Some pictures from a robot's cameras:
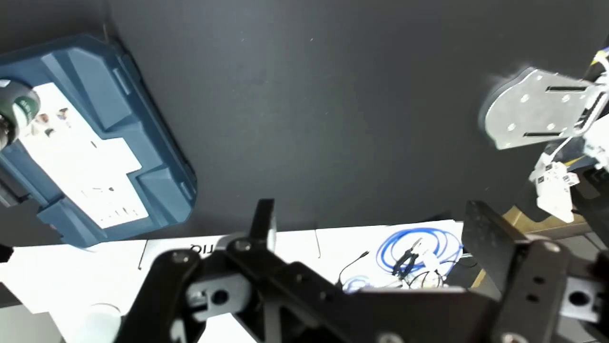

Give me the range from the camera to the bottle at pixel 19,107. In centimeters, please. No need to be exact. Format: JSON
{"answer_cm": 48}
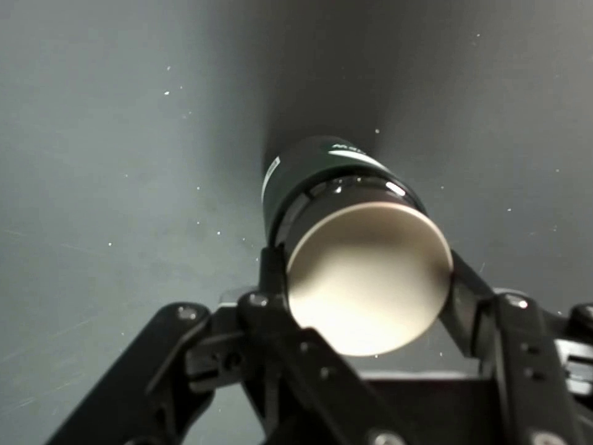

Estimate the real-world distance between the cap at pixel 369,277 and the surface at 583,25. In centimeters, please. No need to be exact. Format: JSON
{"answer_cm": 22}
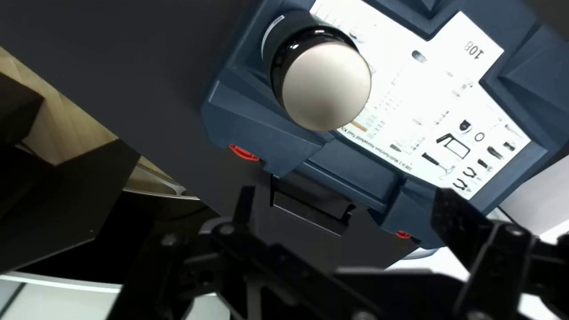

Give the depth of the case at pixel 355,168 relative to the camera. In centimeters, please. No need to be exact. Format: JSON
{"answer_cm": 38}
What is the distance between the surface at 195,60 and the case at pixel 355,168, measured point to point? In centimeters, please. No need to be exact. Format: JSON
{"answer_cm": 22}
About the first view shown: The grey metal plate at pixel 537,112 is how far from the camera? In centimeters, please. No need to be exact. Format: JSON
{"answer_cm": 80}
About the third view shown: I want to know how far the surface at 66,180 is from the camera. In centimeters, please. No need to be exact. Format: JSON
{"answer_cm": 101}
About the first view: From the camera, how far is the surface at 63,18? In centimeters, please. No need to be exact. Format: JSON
{"answer_cm": 54}
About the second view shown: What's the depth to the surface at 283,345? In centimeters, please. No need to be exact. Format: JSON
{"answer_cm": 10}
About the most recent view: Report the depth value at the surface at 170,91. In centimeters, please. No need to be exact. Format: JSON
{"answer_cm": 38}
